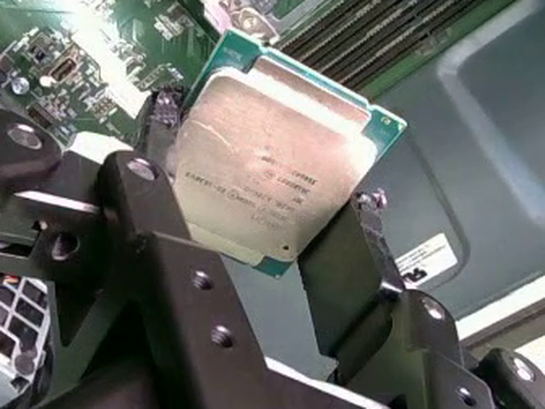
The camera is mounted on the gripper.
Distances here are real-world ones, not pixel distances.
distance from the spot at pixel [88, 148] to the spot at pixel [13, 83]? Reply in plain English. They're about 18.9 cm apart.
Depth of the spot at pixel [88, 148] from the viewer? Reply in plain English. About 12.1 cm.
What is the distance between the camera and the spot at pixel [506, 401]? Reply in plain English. 11.5 cm from the camera.
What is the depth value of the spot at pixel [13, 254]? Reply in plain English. Roughly 10.0 cm from the viewpoint.
